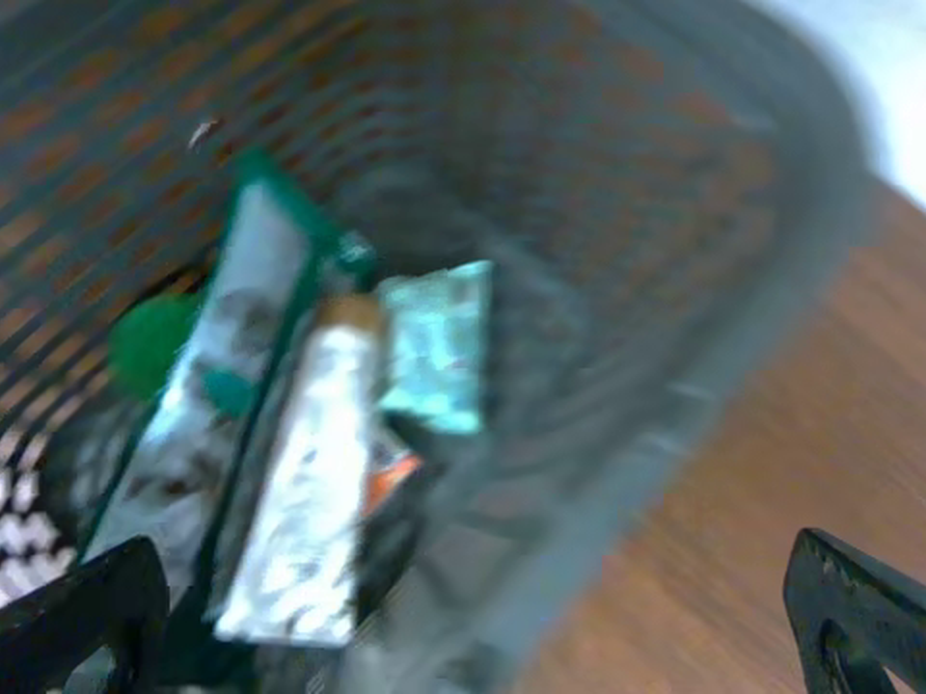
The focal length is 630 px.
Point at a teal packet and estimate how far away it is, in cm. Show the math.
Position in the image: (436, 347)
Edge pixels: (388, 344), (486, 349)
Apparent span = √((486 - 388)² + (349 - 344)²) = 98 px
Physical span ≈ 6.8 cm
Distance from the camera = focal length × physical span / apparent span = 630 × 6.8 / 98 = 43.7 cm
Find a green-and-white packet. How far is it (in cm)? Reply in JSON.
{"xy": [238, 311], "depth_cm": 35.2}
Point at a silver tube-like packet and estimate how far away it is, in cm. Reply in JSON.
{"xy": [315, 504], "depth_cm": 37.0}
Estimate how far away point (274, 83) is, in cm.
33.7
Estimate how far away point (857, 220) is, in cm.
22.7
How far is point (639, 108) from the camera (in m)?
0.311
